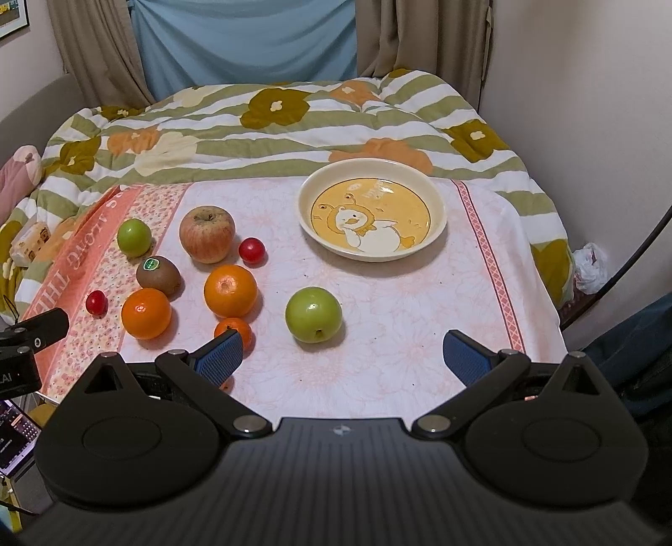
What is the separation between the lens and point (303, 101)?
97.3cm

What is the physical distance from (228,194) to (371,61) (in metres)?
1.147

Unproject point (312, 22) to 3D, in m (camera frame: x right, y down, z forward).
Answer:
(-0.134, -1.156, 1.209)

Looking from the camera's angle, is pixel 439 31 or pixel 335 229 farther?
pixel 439 31

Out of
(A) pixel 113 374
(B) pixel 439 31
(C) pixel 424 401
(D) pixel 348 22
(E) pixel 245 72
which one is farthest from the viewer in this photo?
(E) pixel 245 72

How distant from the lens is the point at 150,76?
127.5cm

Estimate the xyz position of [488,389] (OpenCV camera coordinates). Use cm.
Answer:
(3.7, 3.3, 6.8)

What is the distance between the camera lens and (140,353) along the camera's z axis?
29.5cm

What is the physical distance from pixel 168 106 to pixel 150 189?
989mm

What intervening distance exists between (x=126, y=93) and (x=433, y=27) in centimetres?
154.8

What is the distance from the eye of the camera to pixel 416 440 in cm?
5.2

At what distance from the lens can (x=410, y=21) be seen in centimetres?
99.5

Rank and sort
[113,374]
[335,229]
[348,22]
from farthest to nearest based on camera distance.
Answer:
[348,22] > [335,229] > [113,374]

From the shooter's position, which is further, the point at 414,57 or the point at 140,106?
the point at 140,106

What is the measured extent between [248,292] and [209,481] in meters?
0.283

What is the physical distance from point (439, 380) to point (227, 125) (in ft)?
3.409

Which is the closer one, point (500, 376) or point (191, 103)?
point (500, 376)

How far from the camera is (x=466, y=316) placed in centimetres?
32.7

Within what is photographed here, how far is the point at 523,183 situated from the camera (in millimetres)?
705

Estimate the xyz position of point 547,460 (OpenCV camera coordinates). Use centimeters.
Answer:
(3.7, 3.6, 3.8)

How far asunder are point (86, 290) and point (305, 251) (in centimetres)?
33.6

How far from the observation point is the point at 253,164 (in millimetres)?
842

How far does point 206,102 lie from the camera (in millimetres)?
1102
